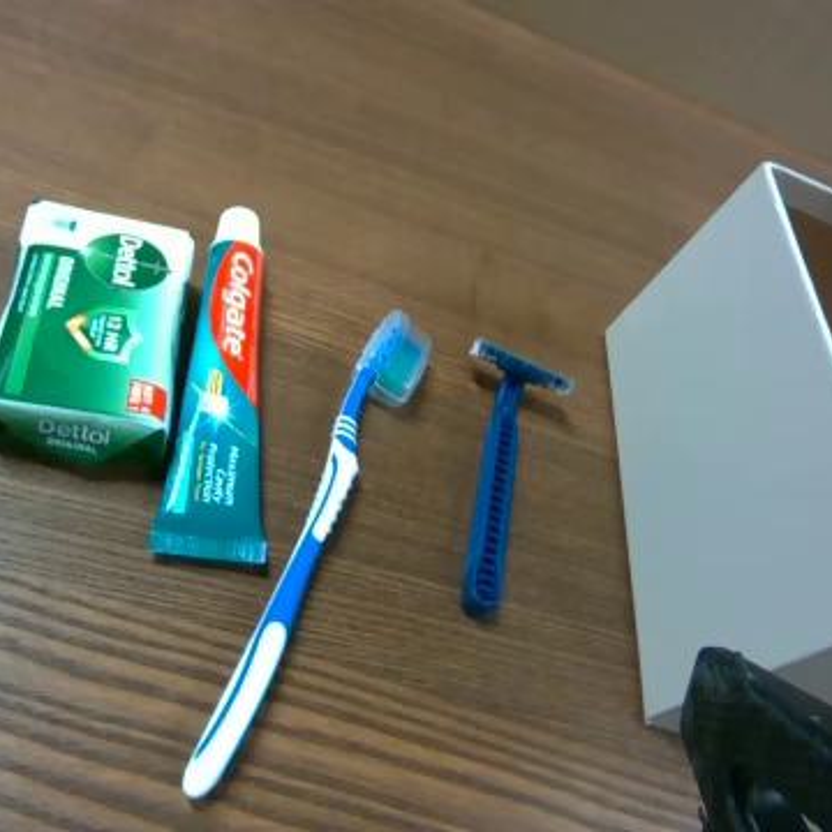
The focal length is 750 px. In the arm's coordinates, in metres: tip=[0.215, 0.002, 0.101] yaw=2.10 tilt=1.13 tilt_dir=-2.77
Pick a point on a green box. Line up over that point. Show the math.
Green box: pixel (75, 380)
Where the gripper would land: (178, 822)
Offset right in the image ≈ -0.047 m
Offset up in the image ≈ 0.108 m
Image right, in the arm's axes = (cos(yaw), sin(yaw)) = (cos(2.10), sin(2.10)) = (-0.505, 0.863)
Image up, in the arm's axes = (-sin(yaw), cos(yaw)) = (-0.863, -0.505)
Move = offset right × image right + offset up × image up = -0.047 × (-0.505, 0.863) + 0.108 × (-0.863, -0.505) = (-0.069, -0.095) m
Goal = tip + move = (0.215, 0.002) + (-0.069, -0.095) = (0.146, -0.093) m
Length of the move = √((-0.069)² + (-0.095)²) = 0.117 m
Already lined up (within 0.02 m)? 0.117 ≥ 0.02, so no
